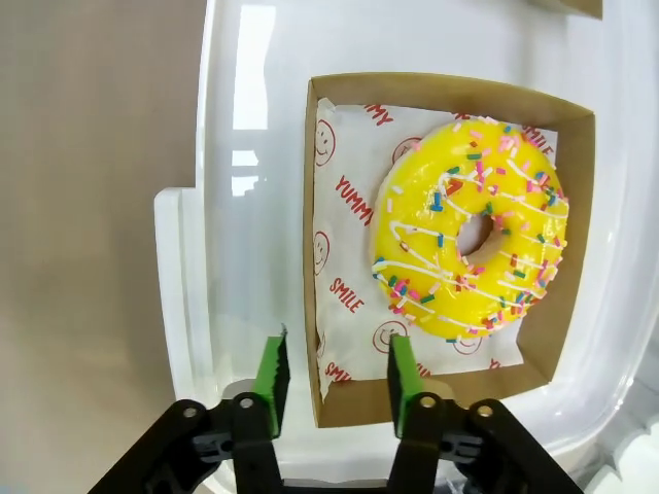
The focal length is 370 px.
farther from viewpoint pixel x=222, y=426 vs the yellow sprinkled donut:
The yellow sprinkled donut
estimated depth of pixel x=403, y=354:
5.4 inches
camera-to-pixel x=350, y=326 distance:
6.8 inches
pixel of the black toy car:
Not visible
